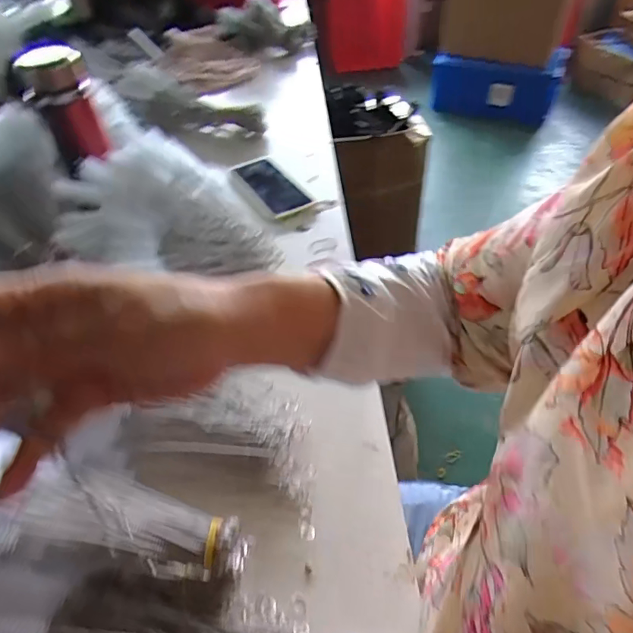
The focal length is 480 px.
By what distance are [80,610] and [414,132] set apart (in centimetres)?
138.7

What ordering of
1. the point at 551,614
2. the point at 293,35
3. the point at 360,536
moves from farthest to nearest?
the point at 293,35 → the point at 360,536 → the point at 551,614

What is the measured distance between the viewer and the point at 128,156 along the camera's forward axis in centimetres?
56.1

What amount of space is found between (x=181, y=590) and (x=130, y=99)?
81.2 centimetres

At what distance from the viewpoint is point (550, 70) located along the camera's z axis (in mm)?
2235

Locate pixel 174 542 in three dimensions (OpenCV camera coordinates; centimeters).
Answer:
(-9.6, 15.2, 32.3)

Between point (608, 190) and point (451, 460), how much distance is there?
1.074 metres

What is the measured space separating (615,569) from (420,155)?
138.9 cm

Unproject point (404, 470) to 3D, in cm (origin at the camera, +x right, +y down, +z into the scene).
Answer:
(21.3, 37.3, 116.3)

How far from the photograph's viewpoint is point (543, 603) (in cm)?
18.5

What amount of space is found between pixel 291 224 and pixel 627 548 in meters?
0.569

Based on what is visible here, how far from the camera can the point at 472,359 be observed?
0.333m

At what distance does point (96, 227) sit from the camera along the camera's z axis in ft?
1.732

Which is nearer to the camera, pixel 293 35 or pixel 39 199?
pixel 39 199

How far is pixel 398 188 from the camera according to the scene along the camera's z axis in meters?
1.468

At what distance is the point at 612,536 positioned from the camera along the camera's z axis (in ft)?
0.548

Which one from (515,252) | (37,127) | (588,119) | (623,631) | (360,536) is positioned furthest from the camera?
(588,119)

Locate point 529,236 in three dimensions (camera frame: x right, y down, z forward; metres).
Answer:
(0.120, -0.045, 0.271)

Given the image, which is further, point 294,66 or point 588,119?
point 588,119

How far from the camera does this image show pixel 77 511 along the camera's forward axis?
316 mm

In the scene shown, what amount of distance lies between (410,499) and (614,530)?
1.091 feet

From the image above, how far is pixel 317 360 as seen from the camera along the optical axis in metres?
0.280

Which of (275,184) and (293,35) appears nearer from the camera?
(275,184)
